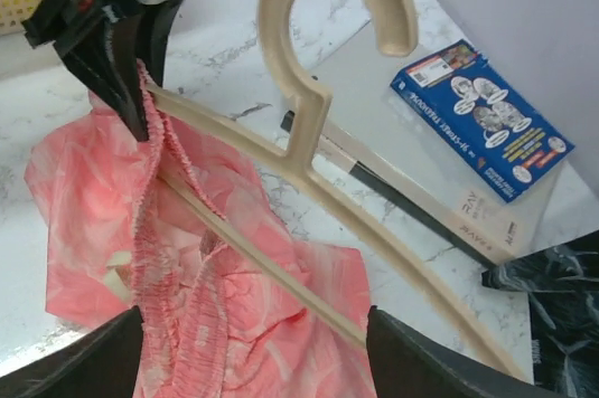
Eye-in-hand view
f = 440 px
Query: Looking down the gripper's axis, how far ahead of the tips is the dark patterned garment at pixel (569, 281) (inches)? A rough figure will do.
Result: 6
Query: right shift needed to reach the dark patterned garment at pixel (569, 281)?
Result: yep
